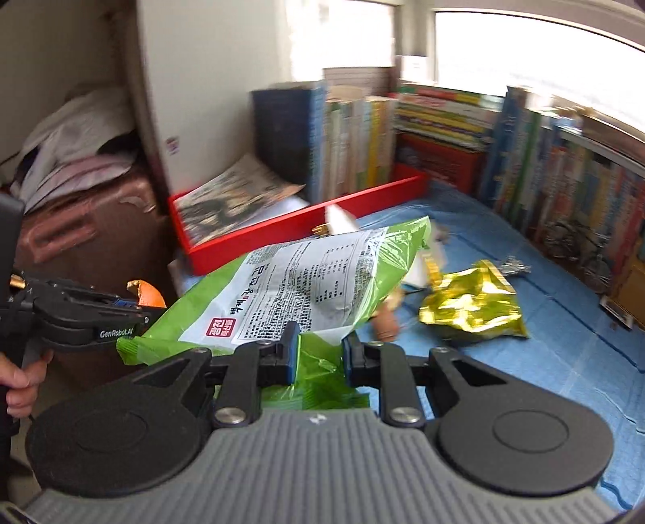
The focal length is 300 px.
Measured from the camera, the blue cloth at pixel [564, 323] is 12.8 in away.
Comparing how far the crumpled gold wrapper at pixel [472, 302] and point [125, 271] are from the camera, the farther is point [125, 271].
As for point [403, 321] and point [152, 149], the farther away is point [152, 149].
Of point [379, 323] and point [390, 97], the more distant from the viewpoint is point [390, 97].
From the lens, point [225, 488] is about 1.4 in away.
